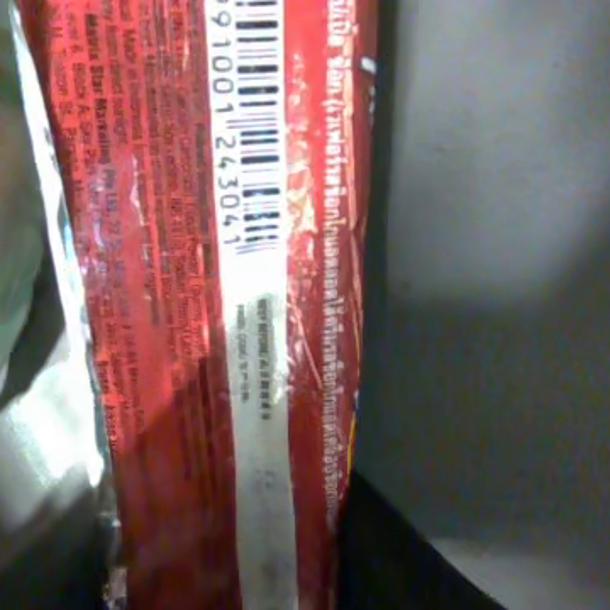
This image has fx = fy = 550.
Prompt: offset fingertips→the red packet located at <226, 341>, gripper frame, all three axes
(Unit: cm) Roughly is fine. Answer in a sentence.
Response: I'd say 0 centimetres right, 4 centimetres up and 1 centimetre back.

